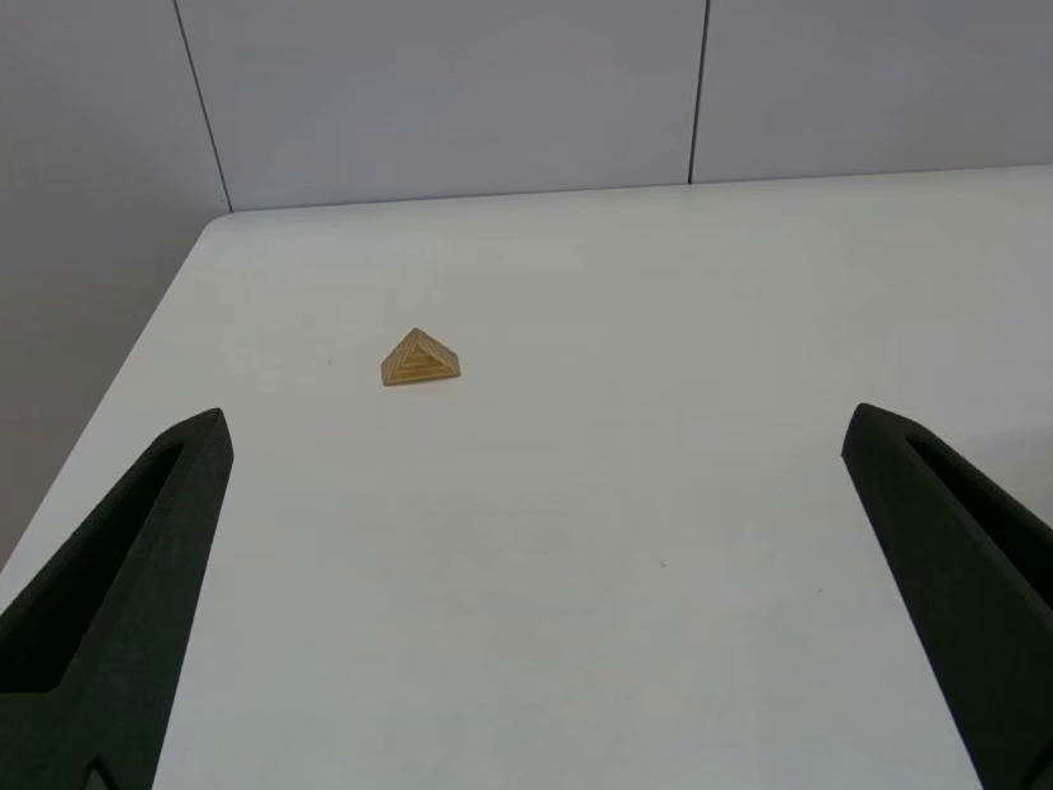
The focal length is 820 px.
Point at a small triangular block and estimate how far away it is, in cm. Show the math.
Location: (418, 363)
Opposite edges: (384, 359), (452, 350)
Span in pixels = √((452 - 384)² + (359 - 350)²) = 69 px
Actual span ≈ 4.2 cm
Depth = focal length × actual span / span in pixels = 820 × 4.2 / 69 = 49.9 cm
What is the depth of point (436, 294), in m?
0.584
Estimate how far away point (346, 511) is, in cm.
42.0
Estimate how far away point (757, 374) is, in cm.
48.9
